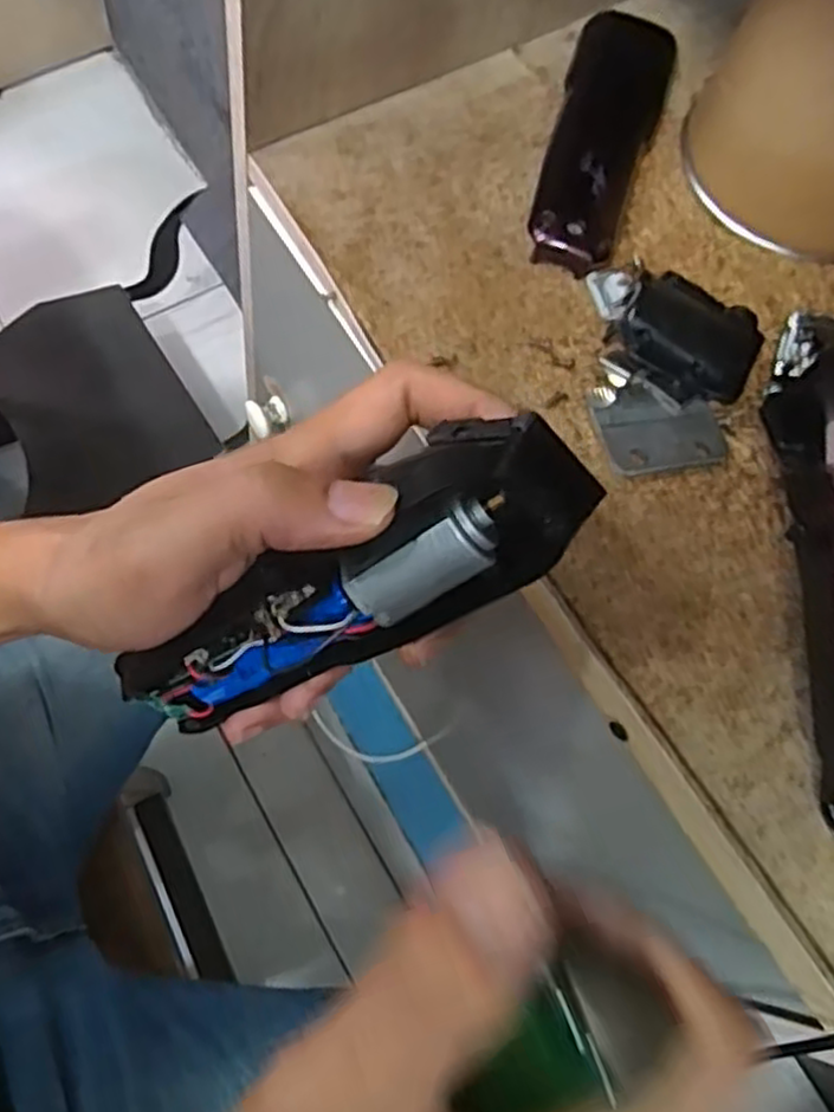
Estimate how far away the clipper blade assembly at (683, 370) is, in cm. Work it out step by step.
Edge pixels: (672, 271), (672, 472)
Real span ≈ 7.4 cm
Span in the image = 472 − 271 = 201 px
Focal length ≈ 840 px
Distance = focal length × real span / span in the image = 840 × 7.4 / 201 = 30.9 cm
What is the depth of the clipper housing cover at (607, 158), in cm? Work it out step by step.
Edge pixels: (636, 17), (561, 268)
Real span ≈ 11.0 cm
Span in the image = √((636 − 561)² + (268 − 17)²) = 262 px
Distance = focal length × real span / span in the image = 840 × 11.0 / 262 = 35.3 cm
